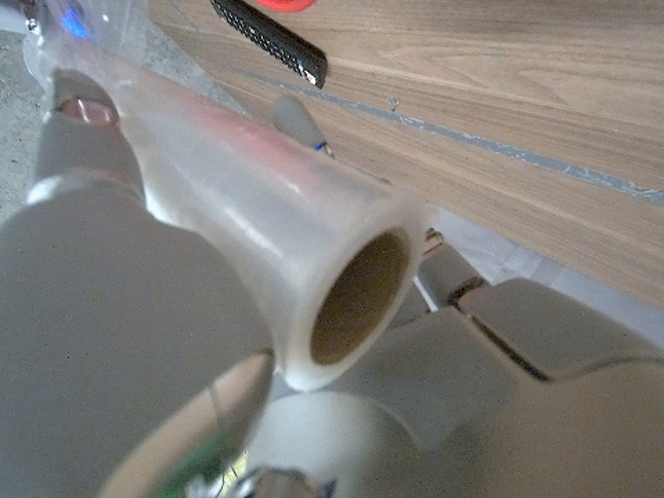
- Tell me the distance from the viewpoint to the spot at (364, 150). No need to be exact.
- Estimated at 58 centimetres.
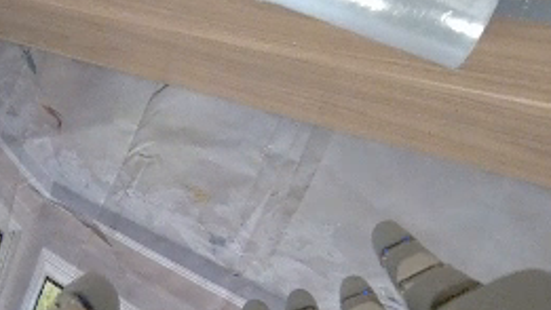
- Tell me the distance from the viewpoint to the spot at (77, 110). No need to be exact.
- Estimated at 68 centimetres.
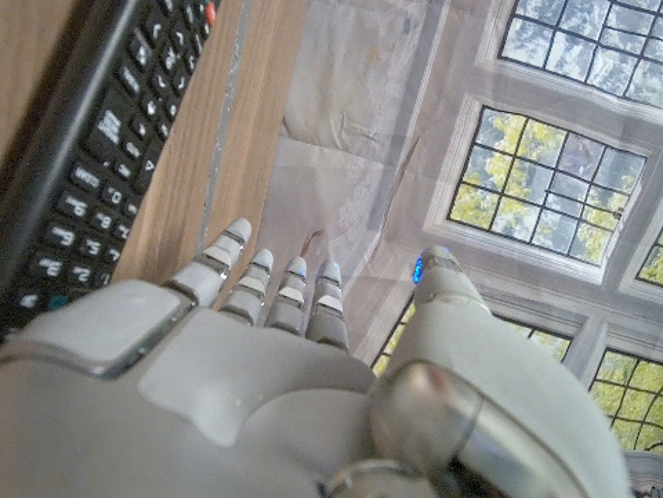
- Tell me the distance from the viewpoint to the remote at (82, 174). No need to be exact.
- Estimated at 8 centimetres.
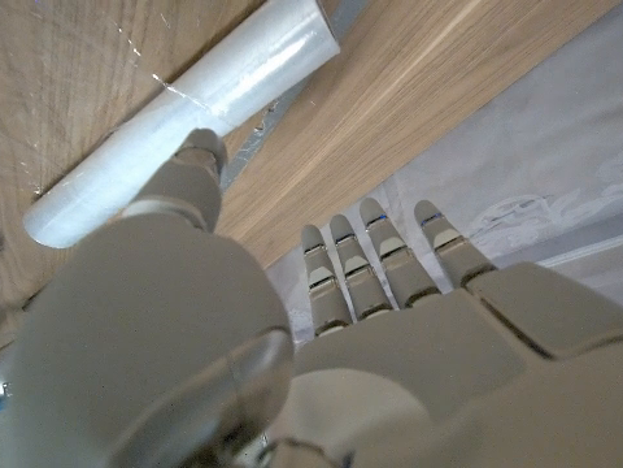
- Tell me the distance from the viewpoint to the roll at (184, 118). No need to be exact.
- Estimated at 21 centimetres.
